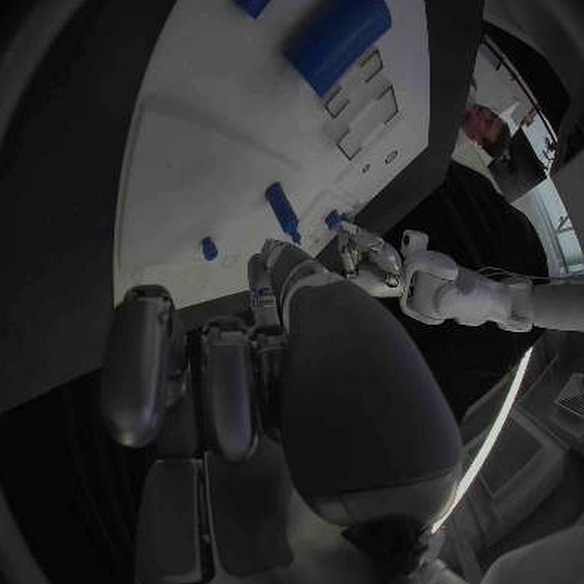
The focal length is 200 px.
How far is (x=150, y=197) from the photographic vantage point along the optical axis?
10.8 centimetres

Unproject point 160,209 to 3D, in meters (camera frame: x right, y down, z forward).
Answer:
(-0.093, -0.047, 0.120)

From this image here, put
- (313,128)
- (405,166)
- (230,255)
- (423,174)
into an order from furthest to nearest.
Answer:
(423,174) → (405,166) → (230,255) → (313,128)

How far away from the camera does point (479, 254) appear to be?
2.945 feet

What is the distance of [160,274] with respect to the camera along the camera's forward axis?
191 millimetres

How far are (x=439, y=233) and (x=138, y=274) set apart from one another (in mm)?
1415

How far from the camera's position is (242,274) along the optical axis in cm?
31.8

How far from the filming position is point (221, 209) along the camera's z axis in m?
0.161

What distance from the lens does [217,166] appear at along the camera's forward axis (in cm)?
12.6

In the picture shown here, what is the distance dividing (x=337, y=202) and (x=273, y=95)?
7.65 inches

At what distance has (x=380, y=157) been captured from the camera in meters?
0.242

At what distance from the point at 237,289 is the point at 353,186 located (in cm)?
23.7

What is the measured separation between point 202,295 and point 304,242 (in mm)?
191

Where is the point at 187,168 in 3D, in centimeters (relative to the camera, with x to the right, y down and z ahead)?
(-6.8, -6.5, 11.2)

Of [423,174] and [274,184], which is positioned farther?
[423,174]

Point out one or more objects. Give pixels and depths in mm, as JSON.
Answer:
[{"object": "board", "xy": [208, 148], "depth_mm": 111}]

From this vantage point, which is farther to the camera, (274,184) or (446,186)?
(446,186)

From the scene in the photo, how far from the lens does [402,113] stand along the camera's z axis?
18.0cm
